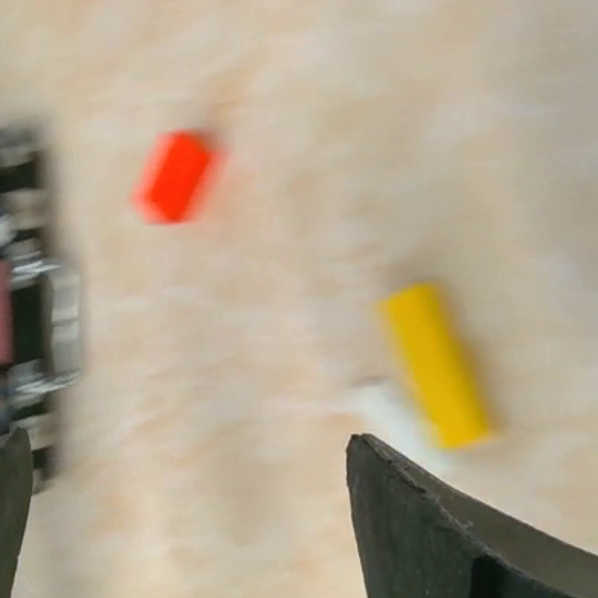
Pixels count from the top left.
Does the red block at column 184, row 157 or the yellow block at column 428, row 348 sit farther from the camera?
The red block.

